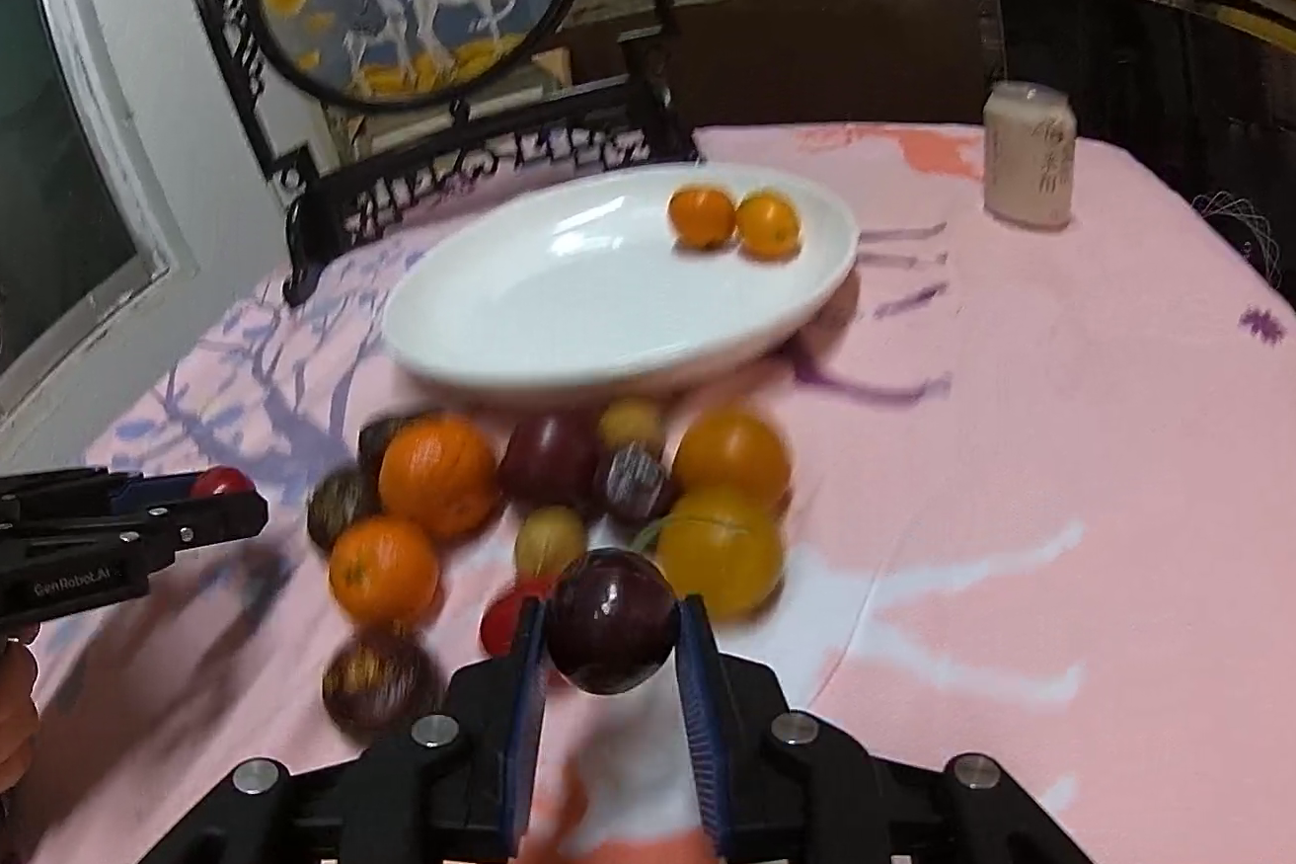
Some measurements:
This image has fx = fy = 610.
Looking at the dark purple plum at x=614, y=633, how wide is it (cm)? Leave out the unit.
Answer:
2.8
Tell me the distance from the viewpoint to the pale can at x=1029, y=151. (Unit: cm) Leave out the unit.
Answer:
27.2
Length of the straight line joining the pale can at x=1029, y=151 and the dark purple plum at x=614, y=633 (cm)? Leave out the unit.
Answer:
37.3
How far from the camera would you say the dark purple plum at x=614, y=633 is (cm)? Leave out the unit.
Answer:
11.1
